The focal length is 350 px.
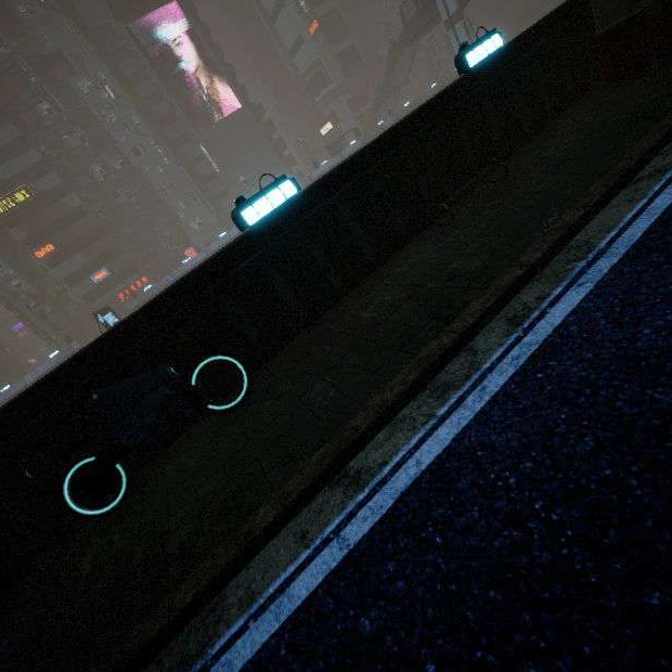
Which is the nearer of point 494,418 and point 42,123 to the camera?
point 494,418

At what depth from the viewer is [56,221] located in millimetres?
44558

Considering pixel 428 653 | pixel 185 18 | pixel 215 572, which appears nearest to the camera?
pixel 428 653

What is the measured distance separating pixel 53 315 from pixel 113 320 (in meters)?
28.3

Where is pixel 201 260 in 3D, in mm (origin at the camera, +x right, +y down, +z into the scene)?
(-17279, -9603, 44151)

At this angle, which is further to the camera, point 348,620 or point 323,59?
point 323,59

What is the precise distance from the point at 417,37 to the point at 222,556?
6119cm

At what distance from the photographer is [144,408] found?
197 inches

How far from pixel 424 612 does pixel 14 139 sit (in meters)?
61.0

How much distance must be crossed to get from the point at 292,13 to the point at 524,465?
274 ft

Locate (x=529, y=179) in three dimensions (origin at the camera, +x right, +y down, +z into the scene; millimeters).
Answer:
(3487, -2824, 6328)

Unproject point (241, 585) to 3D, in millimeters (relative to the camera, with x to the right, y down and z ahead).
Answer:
(-769, 2020, 2779)

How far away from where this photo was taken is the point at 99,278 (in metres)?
47.1

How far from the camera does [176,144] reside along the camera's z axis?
52969 millimetres

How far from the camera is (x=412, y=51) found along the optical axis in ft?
169

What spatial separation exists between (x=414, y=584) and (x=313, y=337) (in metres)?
4.32

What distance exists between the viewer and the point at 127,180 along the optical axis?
52.5 meters

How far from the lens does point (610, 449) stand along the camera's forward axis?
6.86ft

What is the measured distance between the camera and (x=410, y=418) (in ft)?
10.5

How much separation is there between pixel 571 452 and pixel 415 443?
1.11 m

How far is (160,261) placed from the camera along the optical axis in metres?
52.8

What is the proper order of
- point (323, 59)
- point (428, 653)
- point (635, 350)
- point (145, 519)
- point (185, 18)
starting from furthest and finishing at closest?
point (323, 59)
point (185, 18)
point (145, 519)
point (635, 350)
point (428, 653)

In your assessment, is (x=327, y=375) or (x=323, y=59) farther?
(x=323, y=59)
